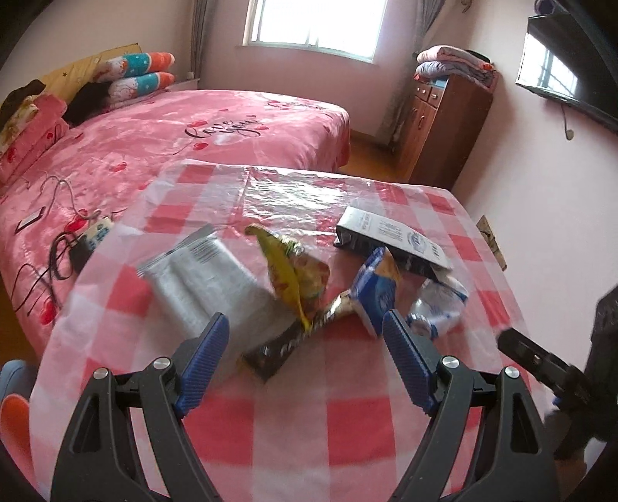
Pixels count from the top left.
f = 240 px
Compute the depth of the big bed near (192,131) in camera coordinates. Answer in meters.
~0.703 metres
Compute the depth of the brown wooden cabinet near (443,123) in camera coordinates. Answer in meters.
~1.060 metres
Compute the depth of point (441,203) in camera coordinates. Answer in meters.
~0.401 metres
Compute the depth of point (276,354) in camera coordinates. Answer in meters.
~0.165 metres
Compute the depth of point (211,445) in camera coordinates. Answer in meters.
~0.119 metres
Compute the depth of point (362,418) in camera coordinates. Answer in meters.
~0.151 metres
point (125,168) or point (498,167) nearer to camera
point (125,168)
